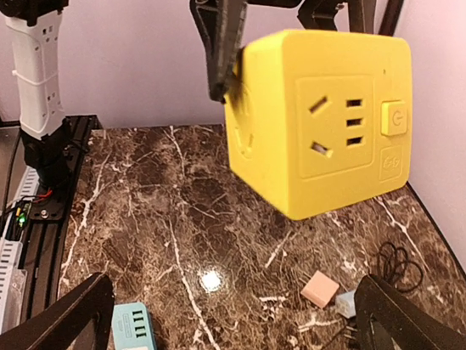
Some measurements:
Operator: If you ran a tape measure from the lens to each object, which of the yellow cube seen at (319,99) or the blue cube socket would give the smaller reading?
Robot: The yellow cube.
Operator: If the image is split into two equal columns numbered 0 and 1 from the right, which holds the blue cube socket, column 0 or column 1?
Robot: Column 1.
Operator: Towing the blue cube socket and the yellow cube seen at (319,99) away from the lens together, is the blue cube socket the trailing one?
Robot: No.
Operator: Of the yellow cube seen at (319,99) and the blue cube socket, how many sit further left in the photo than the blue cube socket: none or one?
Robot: None.
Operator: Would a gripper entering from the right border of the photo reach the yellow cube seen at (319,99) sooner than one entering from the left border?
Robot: Yes.
